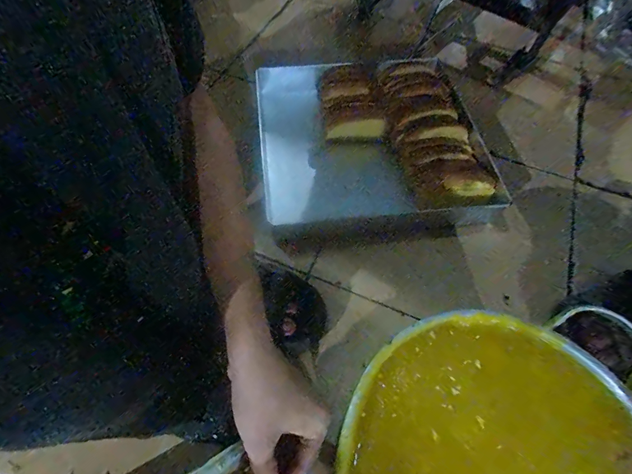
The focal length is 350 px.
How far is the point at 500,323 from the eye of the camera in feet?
1.15

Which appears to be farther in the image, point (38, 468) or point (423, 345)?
point (38, 468)

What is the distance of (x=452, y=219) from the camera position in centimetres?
62.5

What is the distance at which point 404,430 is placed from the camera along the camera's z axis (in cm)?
30.7

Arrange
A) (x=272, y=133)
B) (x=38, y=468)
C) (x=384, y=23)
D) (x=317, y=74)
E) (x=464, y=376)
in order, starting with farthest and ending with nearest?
(x=384, y=23)
(x=317, y=74)
(x=272, y=133)
(x=38, y=468)
(x=464, y=376)

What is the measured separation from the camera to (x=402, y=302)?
55.4 centimetres

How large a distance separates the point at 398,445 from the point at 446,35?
96.2 centimetres

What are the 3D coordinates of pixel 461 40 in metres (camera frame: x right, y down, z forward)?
(0.356, -0.480, 0.853)

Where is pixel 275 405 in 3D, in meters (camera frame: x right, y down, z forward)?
(-0.033, 0.140, 0.284)

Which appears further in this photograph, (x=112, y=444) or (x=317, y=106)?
(x=317, y=106)

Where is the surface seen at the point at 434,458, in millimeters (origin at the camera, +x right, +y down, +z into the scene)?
(102, 192, 298)

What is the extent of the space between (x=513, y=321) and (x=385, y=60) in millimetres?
672

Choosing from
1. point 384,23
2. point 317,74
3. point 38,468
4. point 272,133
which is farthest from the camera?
point 384,23

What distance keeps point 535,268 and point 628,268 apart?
0.445ft

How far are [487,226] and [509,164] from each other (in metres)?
0.14

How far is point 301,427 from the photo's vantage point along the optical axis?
0.29 metres

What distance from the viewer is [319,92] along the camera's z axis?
815 mm

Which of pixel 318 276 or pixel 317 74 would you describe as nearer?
pixel 318 276

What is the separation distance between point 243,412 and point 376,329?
283 millimetres

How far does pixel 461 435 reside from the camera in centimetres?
30.8

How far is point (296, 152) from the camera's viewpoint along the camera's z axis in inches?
27.95

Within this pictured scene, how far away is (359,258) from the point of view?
61.8 cm

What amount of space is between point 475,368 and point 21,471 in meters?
0.55
